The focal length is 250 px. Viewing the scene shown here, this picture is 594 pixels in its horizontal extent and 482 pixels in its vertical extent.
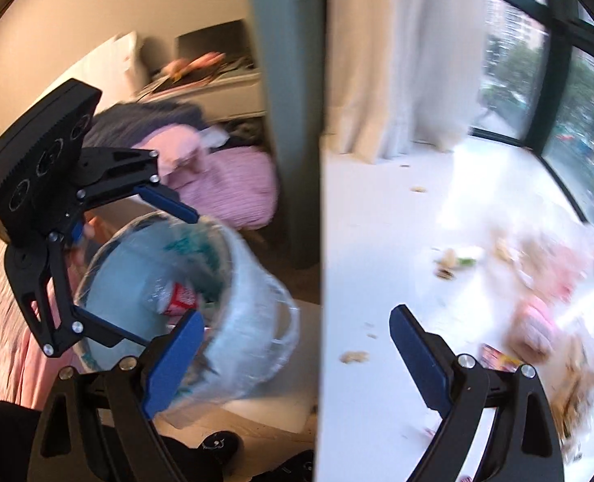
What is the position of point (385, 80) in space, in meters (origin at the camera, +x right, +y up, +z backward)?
(0.168, 0.305, -0.377)

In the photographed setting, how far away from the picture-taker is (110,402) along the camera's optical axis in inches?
1.79

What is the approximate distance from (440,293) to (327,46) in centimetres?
53.4

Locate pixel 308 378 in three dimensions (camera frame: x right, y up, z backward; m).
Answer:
(0.023, -0.277, -0.449)

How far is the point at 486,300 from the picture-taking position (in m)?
0.295

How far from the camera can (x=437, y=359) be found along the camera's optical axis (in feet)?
0.224

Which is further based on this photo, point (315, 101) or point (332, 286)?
point (315, 101)

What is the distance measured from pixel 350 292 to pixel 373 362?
10.2 centimetres

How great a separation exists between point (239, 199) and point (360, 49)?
1.409 feet

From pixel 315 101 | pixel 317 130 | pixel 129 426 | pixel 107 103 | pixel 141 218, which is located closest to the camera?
pixel 129 426

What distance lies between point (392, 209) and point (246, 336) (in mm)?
336

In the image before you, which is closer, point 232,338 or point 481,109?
point 232,338

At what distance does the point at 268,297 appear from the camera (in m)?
0.278

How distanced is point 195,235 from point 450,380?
12.95 inches

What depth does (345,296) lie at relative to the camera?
33.0 centimetres

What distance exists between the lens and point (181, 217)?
18.4cm

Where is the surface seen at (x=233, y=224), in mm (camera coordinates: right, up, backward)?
(-153, 41, -584)

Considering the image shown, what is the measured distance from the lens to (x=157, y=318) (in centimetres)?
39.4

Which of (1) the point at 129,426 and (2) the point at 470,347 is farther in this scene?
(2) the point at 470,347

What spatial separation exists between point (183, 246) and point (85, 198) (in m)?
0.229

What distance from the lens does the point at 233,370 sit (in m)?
0.194

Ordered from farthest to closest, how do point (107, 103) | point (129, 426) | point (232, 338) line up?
point (107, 103) > point (232, 338) > point (129, 426)

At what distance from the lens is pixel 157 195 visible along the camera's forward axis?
0.542ft
